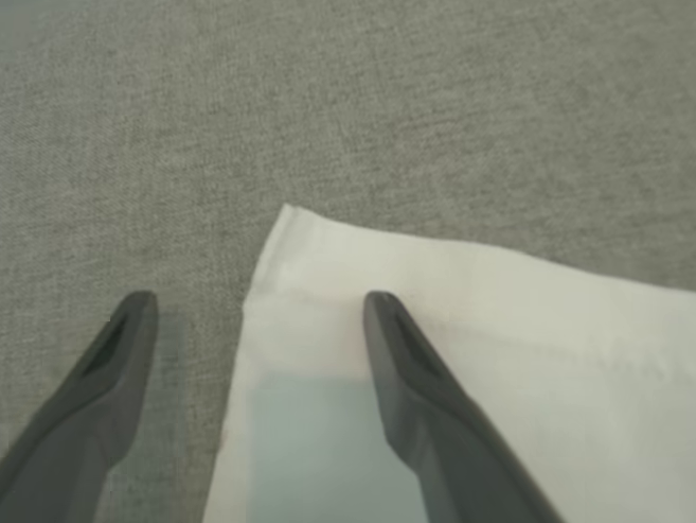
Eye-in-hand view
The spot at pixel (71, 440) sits six centimetres from the camera.
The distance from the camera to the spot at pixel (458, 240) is twelve centimetres.
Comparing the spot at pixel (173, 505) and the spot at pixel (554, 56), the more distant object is the spot at pixel (554, 56).
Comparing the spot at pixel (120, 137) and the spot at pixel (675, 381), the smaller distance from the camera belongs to the spot at pixel (675, 381).
